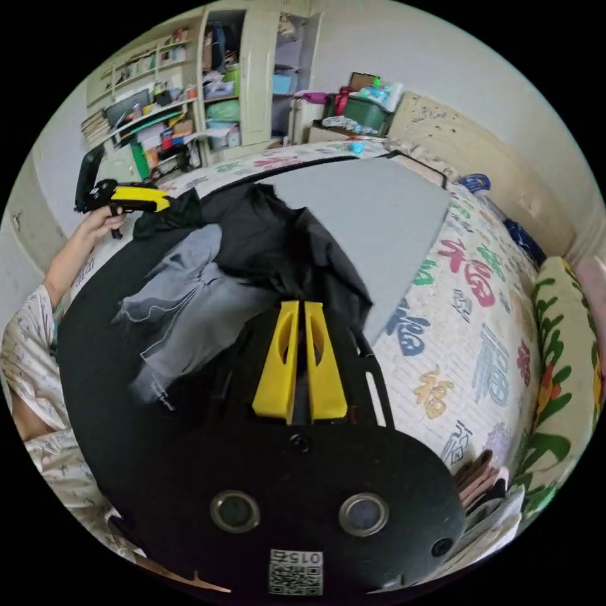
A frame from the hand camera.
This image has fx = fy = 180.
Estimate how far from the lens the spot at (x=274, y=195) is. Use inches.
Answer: 18.9 inches
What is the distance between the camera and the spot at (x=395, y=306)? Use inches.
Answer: 14.0 inches
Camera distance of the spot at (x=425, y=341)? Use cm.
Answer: 32.4 centimeters
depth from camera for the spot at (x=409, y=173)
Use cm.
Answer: 91.4 centimeters
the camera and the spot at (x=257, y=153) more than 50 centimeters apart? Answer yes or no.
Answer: Yes
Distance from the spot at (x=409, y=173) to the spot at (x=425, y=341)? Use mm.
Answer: 1293 millimeters
